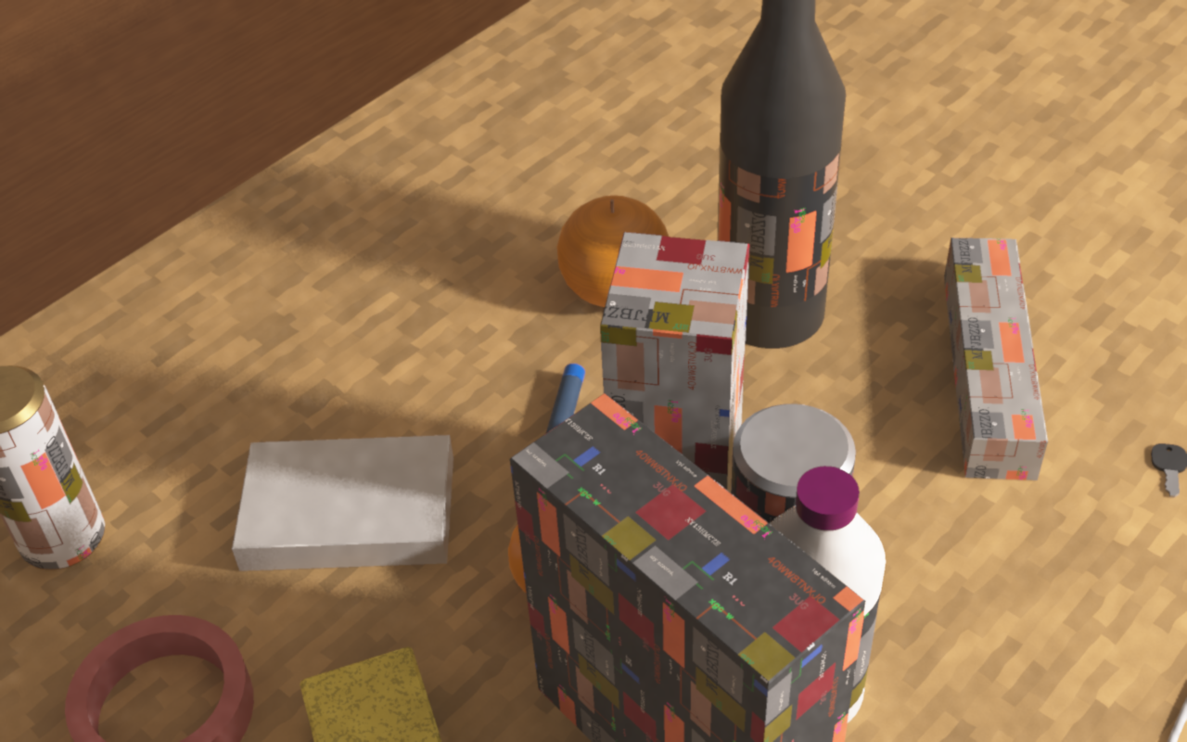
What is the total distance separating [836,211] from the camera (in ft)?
3.752

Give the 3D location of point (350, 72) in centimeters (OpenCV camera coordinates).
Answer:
(-39.1, -47.9, 247.7)

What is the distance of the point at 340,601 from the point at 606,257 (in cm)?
28.9

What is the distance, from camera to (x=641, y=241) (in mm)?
840

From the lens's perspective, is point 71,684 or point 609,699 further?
point 71,684

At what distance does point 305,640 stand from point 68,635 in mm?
143

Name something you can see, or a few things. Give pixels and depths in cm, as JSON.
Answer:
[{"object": "box", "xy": [345, 504], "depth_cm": 94.2}]

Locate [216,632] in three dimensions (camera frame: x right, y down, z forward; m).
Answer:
(-0.216, 0.149, 0.881)

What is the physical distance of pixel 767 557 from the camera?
679mm

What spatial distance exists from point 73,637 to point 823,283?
52.2cm

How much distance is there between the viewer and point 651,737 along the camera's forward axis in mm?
775

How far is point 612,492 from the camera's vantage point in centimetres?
70.8

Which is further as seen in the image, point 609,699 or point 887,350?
point 887,350

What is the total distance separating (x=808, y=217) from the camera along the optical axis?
3.176ft

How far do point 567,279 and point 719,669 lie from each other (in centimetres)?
44.1

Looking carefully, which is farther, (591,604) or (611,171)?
(611,171)

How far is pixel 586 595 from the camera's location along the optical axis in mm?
742

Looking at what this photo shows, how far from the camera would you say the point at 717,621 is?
65.8 cm
